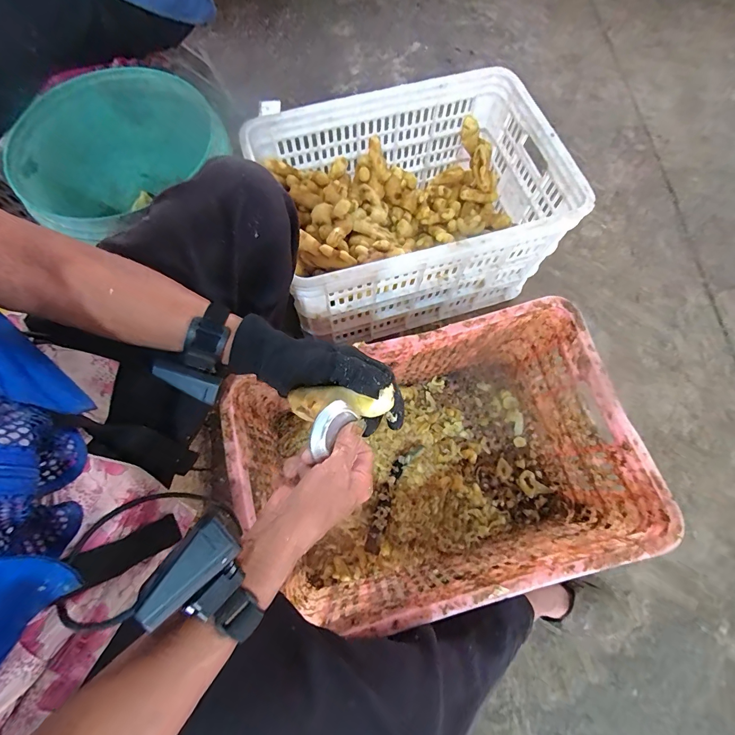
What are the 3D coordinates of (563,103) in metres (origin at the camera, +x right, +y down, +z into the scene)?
(0.554, -0.744, 1.031)

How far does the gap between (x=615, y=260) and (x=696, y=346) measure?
256mm

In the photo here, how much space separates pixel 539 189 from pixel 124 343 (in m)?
0.726

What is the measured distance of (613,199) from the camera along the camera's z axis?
0.923m

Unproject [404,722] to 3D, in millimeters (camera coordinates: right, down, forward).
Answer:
(30, 286, 294)

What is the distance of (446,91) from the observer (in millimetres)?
692

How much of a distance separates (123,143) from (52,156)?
121 millimetres

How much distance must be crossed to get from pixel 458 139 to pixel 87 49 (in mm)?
715

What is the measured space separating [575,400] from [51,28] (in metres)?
1.057

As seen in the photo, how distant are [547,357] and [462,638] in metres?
0.424

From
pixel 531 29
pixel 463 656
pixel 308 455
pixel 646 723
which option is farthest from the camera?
pixel 531 29

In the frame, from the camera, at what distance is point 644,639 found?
0.637m

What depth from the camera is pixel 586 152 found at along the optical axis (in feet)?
3.189

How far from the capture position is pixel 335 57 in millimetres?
1102

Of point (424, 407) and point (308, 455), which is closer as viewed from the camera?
point (308, 455)

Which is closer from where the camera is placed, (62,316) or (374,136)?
(62,316)

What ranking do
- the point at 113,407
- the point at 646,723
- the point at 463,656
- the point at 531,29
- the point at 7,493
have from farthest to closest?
the point at 531,29
the point at 646,723
the point at 463,656
the point at 113,407
the point at 7,493

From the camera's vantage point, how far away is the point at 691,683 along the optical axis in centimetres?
62.0

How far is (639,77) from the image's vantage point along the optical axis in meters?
1.124

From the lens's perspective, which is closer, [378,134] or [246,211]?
[246,211]

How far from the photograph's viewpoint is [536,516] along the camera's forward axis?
2.250 ft

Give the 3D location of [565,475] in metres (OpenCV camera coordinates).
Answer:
(0.352, 0.192, 0.650)

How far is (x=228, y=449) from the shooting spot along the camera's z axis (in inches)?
18.41
